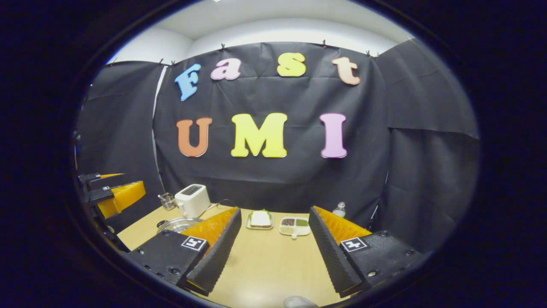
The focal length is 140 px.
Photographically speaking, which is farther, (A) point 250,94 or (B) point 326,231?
(A) point 250,94

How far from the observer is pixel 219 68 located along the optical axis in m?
0.727

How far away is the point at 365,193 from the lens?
77.5cm

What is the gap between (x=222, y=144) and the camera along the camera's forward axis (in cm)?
81.8

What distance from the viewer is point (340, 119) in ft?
2.404

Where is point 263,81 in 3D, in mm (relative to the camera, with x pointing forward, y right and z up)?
(755, -69, 549)

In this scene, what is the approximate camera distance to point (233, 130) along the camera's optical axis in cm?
81.0

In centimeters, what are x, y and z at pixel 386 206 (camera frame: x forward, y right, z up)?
(64.3, 74.9, -37.9)

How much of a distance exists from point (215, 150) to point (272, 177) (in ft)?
1.345

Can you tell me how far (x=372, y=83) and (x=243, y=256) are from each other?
1.324 meters

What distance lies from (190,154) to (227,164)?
0.302 meters

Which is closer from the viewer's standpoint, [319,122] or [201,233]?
[201,233]

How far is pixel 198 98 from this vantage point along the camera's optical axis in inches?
30.40

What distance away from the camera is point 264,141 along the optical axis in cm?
82.1

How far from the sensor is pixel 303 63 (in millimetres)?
702

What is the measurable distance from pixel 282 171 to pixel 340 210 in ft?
1.440

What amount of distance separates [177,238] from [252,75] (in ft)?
3.160

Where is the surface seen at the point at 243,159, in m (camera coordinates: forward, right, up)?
(0.836, -0.194, -0.019)

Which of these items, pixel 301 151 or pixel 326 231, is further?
pixel 301 151

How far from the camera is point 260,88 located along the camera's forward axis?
0.770 metres

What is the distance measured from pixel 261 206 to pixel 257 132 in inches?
21.73
